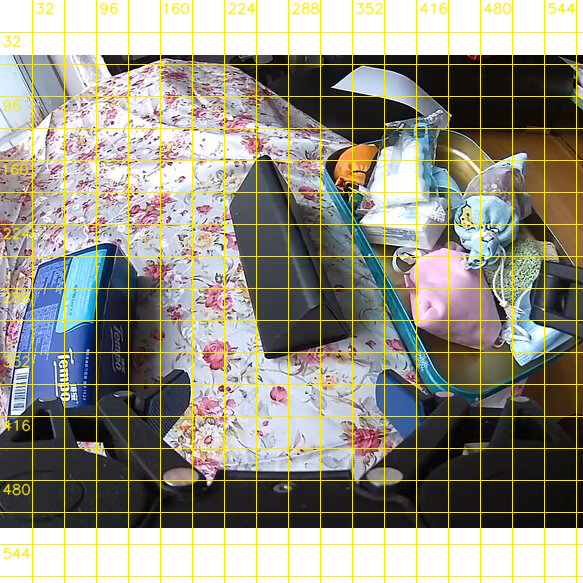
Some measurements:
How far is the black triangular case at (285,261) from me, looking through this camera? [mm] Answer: 227 millimetres
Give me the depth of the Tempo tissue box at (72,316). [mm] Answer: 215 millimetres
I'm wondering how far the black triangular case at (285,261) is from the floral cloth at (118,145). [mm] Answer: 381 millimetres
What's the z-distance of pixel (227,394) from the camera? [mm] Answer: 234 millimetres
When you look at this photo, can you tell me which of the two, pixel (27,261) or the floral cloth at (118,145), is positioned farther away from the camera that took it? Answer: the floral cloth at (118,145)
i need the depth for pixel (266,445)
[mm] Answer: 213 millimetres
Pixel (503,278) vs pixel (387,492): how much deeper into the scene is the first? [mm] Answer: 171 millimetres
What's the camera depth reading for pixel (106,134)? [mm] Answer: 463 millimetres
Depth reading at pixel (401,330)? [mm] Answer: 252 millimetres
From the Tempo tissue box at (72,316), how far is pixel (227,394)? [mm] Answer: 127 millimetres
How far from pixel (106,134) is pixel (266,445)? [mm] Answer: 521 millimetres
